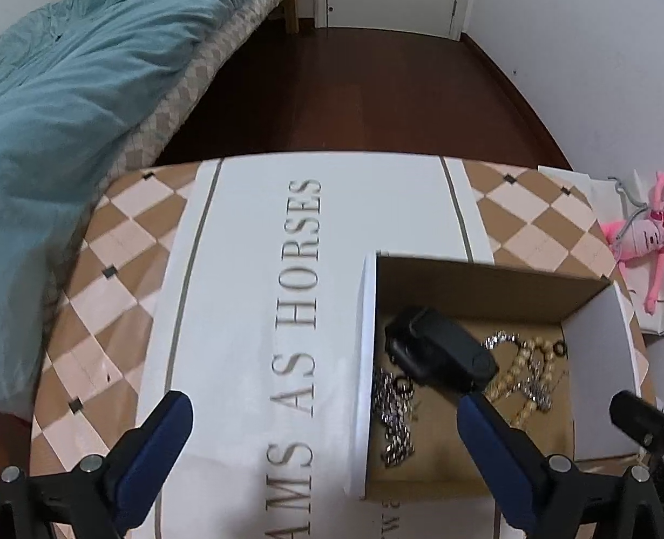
Input: Report the depth value at the surface at x=103, y=300. (Unit: cm)
Output: 23.0
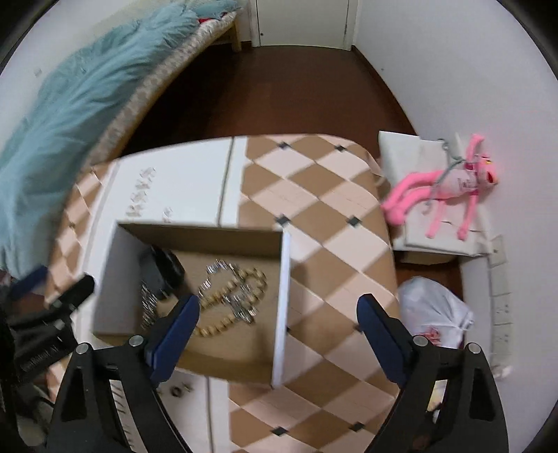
Input: Report the depth value at the surface at x=326, y=311. (Unit: cm)
Output: 20.6
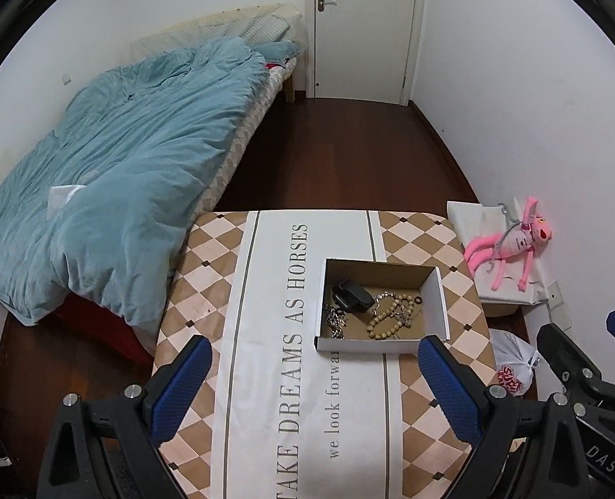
Input: Report the depth value at the surface at x=521, y=195. (Unit: cm)
Output: 74.9
